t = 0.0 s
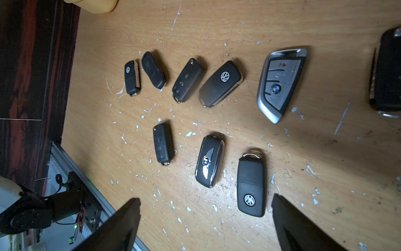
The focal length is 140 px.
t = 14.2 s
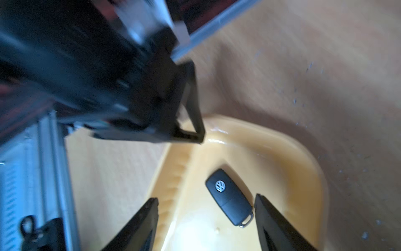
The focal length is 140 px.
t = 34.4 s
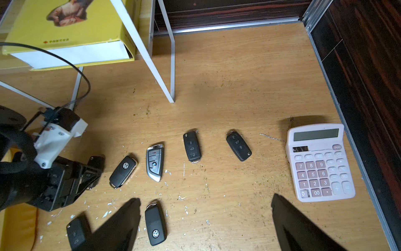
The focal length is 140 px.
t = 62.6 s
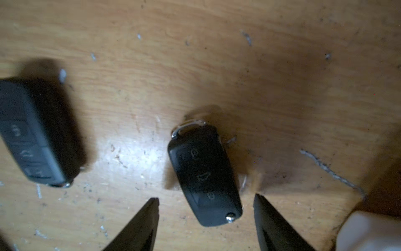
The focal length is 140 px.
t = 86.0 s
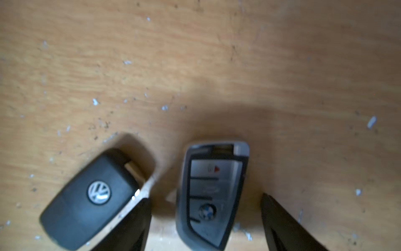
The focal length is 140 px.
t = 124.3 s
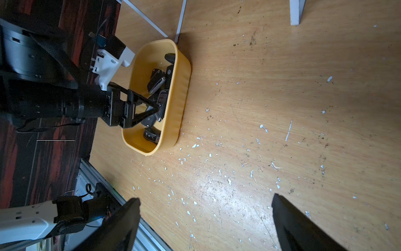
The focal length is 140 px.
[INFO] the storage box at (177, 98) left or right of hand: left
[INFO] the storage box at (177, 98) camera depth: 31 centimeters
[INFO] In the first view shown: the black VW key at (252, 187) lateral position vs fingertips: right: 6 centimeters
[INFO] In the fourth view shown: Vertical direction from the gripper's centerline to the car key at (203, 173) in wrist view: up
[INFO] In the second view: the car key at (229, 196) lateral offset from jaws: right: 3 centimeters
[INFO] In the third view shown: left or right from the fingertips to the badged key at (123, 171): left
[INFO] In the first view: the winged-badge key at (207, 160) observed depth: 19 centimeters
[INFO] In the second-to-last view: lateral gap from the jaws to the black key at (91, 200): left: 7 centimeters
